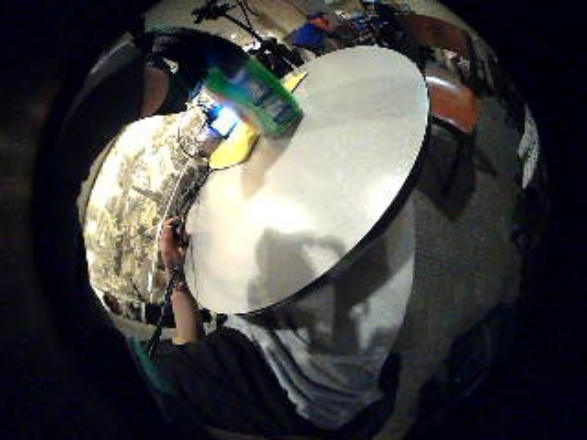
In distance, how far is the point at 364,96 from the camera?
0.104 metres

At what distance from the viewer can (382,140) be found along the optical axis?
0.080m

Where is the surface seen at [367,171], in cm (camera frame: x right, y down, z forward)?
(4.5, -2.6, 8.1)

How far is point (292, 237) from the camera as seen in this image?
102 mm

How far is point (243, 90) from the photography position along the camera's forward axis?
0.361ft

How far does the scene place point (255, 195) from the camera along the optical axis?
0.501 ft

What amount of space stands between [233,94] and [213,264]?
8.62 inches

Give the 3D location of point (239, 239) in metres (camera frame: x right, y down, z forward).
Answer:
(-0.065, 0.030, 0.145)

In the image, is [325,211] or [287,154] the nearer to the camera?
[325,211]

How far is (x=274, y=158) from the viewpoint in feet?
0.515

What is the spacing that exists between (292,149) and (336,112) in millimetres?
60

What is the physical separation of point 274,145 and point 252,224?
0.107 metres

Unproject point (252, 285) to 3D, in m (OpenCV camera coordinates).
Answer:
(-0.041, 0.065, 0.111)

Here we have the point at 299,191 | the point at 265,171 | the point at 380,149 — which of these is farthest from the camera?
the point at 265,171

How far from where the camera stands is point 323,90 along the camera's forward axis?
15.3 centimetres

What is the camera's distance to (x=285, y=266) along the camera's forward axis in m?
0.097

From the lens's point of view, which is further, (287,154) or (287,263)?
(287,154)

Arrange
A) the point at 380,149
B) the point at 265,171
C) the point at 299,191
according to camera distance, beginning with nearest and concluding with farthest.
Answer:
the point at 380,149 < the point at 299,191 < the point at 265,171

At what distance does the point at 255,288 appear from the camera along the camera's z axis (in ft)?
0.351

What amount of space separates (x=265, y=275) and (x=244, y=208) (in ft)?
0.282

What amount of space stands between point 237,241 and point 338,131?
0.152 m

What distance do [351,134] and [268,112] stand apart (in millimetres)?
106
